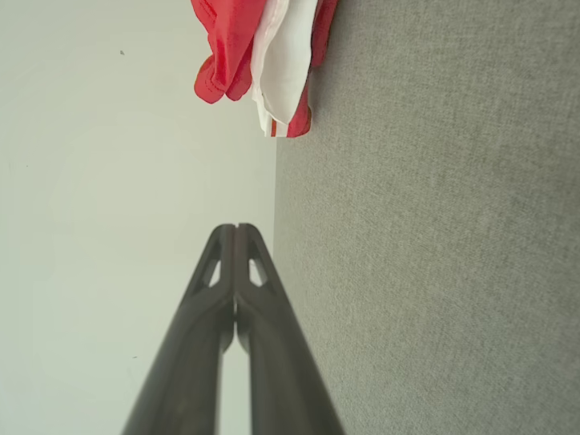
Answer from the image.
### Relative to the camera, is the surface at (x=471, y=292) nearer than the surface at (x=385, y=364)?
yes

### Which one is farther, camera-wise: the surface at (x=76, y=269) or the surface at (x=358, y=225)?
the surface at (x=76, y=269)

### Estimate the distance from the camera to the surface at (x=47, y=384). Roughly is fine. Say it as you would aloud.
seventy-one centimetres

### What's the camera depth reading for the surface at (x=443, y=400)? Roughly is fine. Say it as you would aloud.
eighteen centimetres

### Say how far the surface at (x=471, y=292) is from the surface at (x=367, y=281). Roughly is fine. Say it as you would aloud.
eight centimetres

### Report the point-to-point distance between the surface at (x=47, y=384) and the surface at (x=385, y=364). Roughly is fine. Say it as you would aloud.
seventy-five centimetres

### Depth estimate for the surface at (x=367, y=281), please. Roughly is fine. Say it as you would aloud.
twenty-four centimetres

